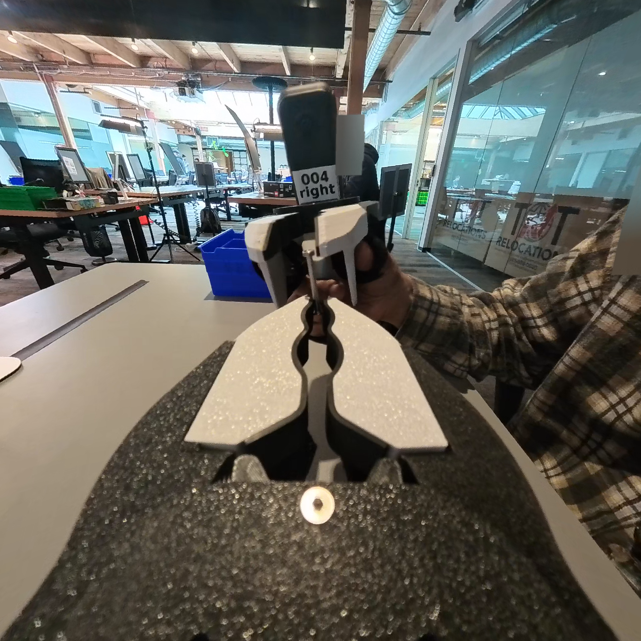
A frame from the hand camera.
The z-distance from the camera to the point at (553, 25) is 80.4 in.
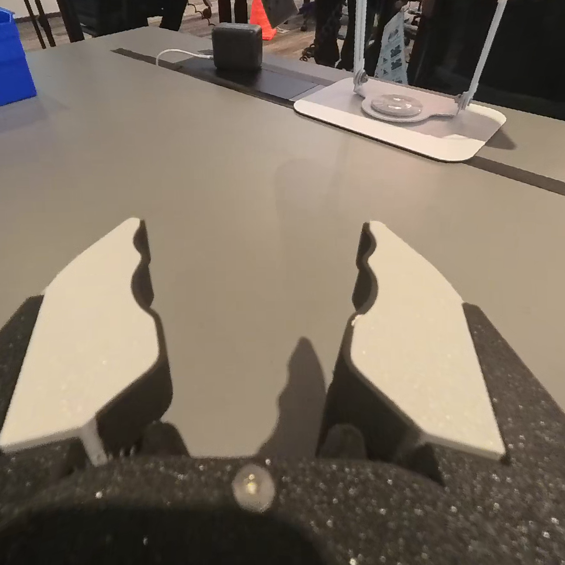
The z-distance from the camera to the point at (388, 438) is 2.8 in.
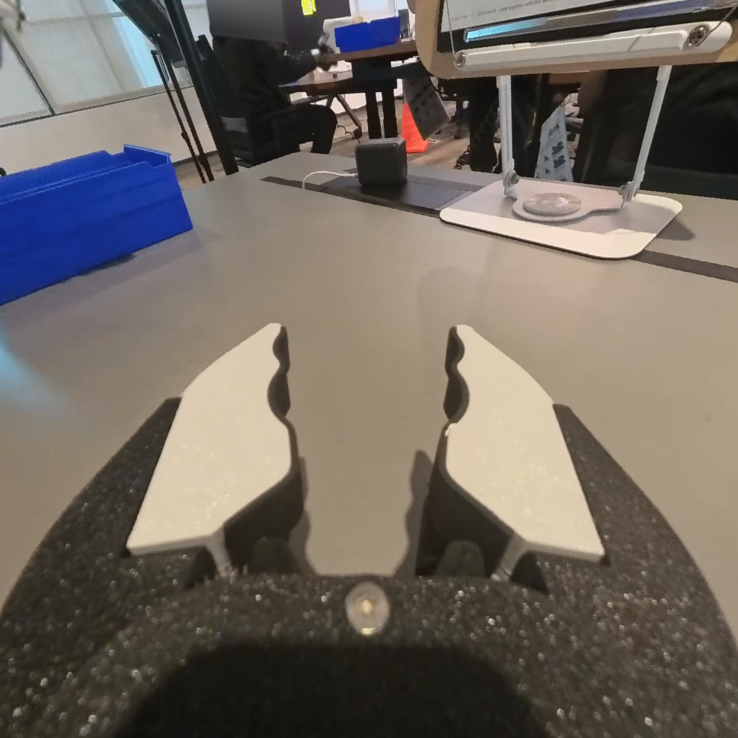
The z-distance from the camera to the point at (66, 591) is 2.2 in.
